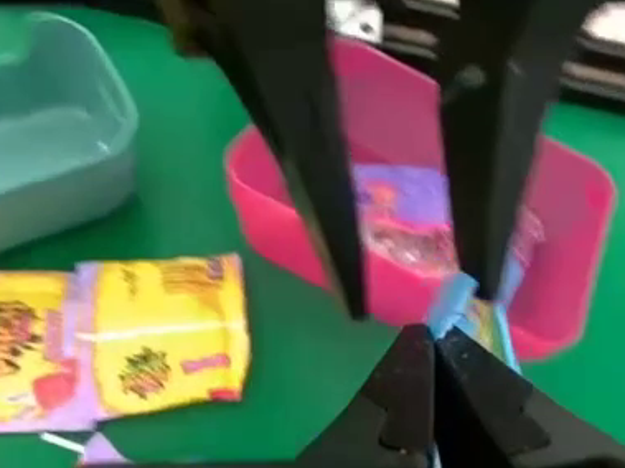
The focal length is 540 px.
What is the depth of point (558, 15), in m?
0.111
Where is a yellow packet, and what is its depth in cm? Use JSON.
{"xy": [164, 338], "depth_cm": 26.6}
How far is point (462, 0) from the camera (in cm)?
13.5
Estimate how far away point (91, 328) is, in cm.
26.0
